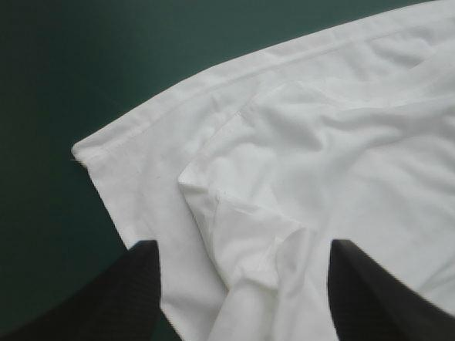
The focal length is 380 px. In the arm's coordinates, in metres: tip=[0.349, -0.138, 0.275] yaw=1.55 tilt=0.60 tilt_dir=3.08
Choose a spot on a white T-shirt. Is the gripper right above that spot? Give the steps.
White T-shirt: at (134, 158)
Spot straight below the gripper: (239, 262)
Error right in the picture: about -0.088 m
Error up in the picture: about 0.088 m
Picture right, in the arm's axes = (cos(yaw), sin(yaw)) = (cos(1.55), sin(1.55)) = (0.021, 1.000)
Picture up, in the arm's axes = (-sin(yaw), cos(yaw)) = (-1.000, 0.021)
Move = error right * picture right + error up * picture up = -0.088 * (0.021, 1.000) + 0.088 * (-1.000, 0.021) = (-0.090, -0.086) m
New position = tip + move = (0.349, -0.138) + (-0.090, -0.086) = (0.259, -0.224) m
Distance to move = sqrt((-0.090)^2 + (-0.086)^2) = 0.124 m
Lined up (within 0.02 m)? 0.124 >= 0.02, so no
